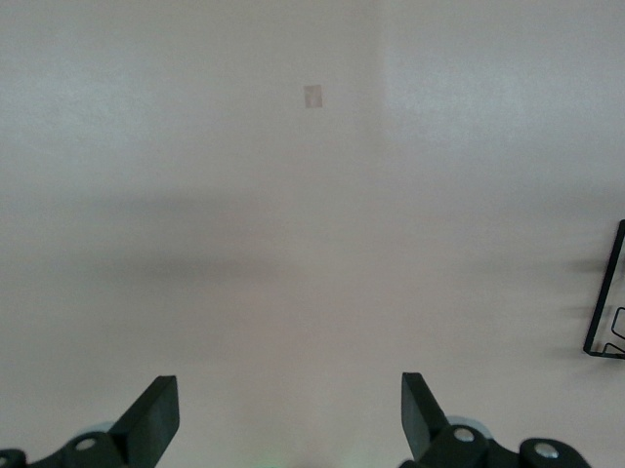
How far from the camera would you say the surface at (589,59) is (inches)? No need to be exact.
It's about 20 in away.
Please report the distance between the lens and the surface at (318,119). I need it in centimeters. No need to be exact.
53 cm or so.
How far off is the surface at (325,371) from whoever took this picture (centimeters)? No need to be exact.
Close to 63 cm.
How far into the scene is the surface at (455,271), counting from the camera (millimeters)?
Estimated at 586 mm.
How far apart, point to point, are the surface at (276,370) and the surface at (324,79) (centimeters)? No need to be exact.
Around 46 cm, point to point.
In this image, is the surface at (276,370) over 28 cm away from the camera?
yes
